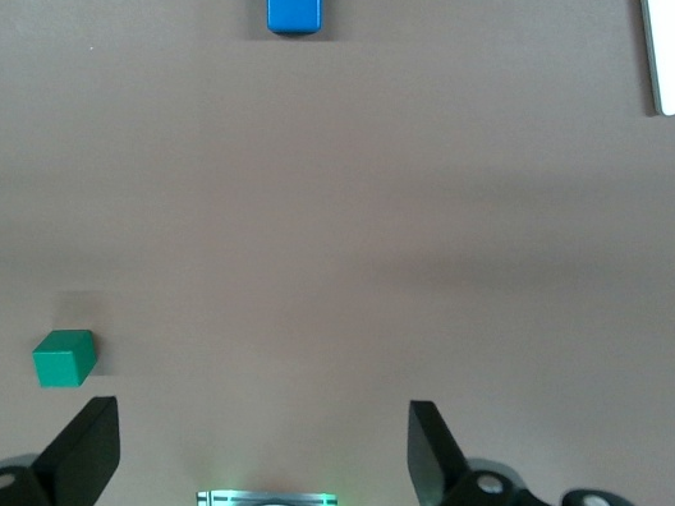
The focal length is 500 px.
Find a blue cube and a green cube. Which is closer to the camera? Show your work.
Blue cube: at (294, 0), depth ≈ 44.2 cm
Green cube: at (63, 358), depth ≈ 56.6 cm
Compare the depths: 44.2 < 56.6
Closer: blue cube
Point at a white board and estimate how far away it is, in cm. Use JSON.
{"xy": [671, 14], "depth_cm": 48.7}
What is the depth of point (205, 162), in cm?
54.0
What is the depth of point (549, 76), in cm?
51.0
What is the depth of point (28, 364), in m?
0.625
